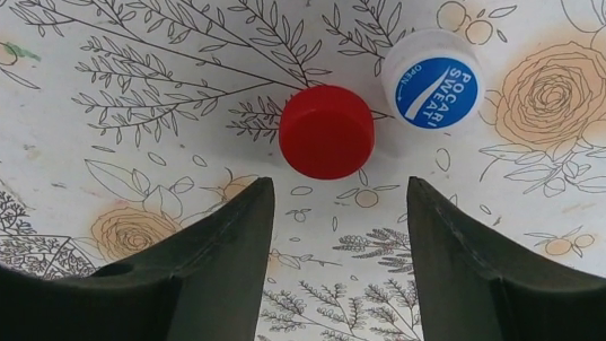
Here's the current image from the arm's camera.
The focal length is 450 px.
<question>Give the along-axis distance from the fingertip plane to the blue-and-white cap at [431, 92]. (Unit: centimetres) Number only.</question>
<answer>1.2</answer>
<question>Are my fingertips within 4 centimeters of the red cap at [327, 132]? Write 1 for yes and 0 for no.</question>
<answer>1</answer>
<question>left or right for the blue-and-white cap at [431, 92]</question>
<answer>right</answer>
